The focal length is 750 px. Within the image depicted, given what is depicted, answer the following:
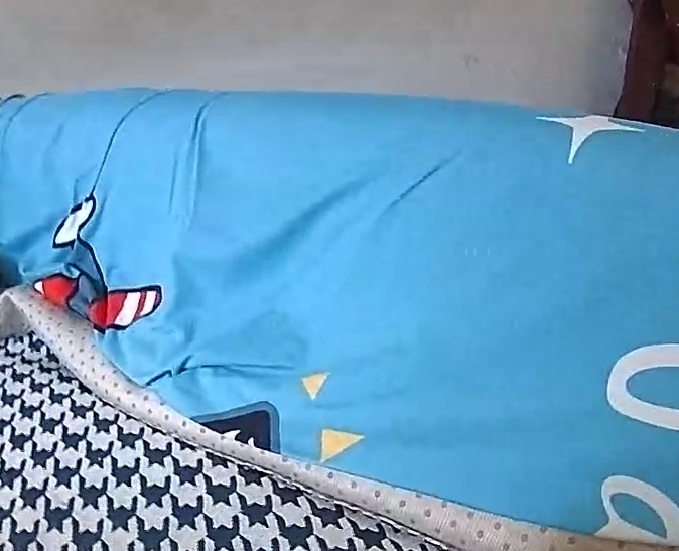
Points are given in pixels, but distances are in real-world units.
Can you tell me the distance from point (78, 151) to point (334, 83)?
51.2cm

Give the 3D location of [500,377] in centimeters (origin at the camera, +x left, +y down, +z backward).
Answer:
(-6.7, 4.1, -30.9)

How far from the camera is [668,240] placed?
0.917ft

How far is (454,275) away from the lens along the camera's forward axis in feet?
1.08

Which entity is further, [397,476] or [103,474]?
[103,474]

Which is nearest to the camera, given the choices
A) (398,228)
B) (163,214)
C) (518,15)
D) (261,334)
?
(398,228)

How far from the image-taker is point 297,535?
31.7 cm

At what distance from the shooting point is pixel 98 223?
0.48m

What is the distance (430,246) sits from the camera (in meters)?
0.34

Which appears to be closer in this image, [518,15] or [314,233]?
[314,233]

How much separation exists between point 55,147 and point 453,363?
340mm

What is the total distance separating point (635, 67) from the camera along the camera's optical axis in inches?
48.90

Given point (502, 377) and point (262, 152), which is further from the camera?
point (262, 152)

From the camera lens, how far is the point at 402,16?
99.6 cm

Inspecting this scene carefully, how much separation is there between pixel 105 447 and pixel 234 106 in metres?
0.21

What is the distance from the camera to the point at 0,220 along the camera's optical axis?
543mm

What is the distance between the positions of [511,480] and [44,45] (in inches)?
24.52

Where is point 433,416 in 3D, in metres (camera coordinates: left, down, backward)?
(-0.041, 0.060, -0.321)

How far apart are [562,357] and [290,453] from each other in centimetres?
13.5

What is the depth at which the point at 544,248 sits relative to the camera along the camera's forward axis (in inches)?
12.11

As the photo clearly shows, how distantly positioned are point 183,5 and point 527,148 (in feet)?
1.90

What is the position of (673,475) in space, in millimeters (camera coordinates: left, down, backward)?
(-129, 72, -259)

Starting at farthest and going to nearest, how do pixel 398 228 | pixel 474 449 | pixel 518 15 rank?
pixel 518 15, pixel 398 228, pixel 474 449
